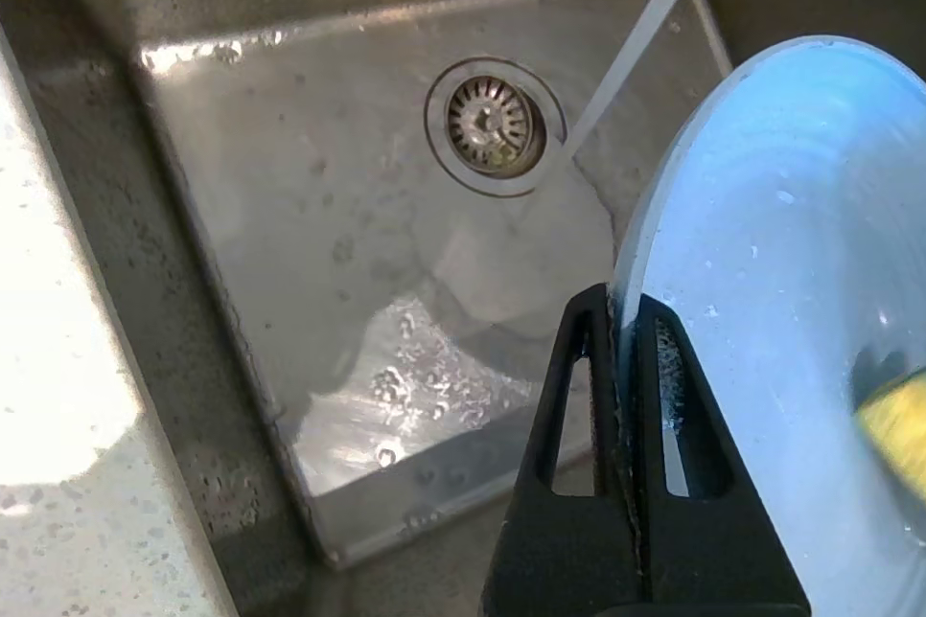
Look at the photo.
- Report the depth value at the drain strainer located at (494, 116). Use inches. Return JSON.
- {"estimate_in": 19.6}
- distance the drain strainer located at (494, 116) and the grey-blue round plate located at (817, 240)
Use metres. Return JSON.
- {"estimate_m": 0.364}
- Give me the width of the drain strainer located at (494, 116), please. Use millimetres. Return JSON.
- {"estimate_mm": 100}
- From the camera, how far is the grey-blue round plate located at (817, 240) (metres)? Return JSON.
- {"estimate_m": 0.189}
